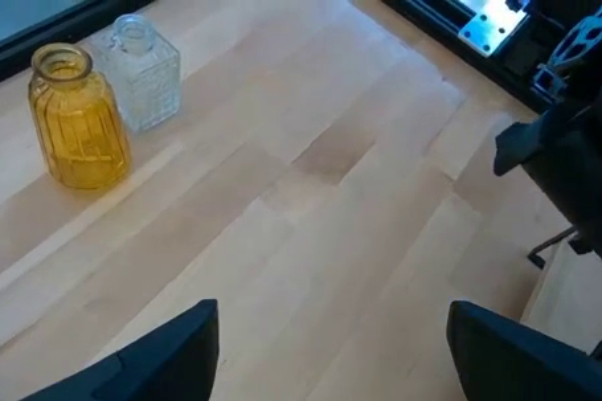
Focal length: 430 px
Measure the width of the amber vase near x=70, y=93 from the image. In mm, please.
57 millimeters
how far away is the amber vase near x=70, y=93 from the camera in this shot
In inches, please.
11.2 inches
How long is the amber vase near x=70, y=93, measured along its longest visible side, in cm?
11.3 centimeters
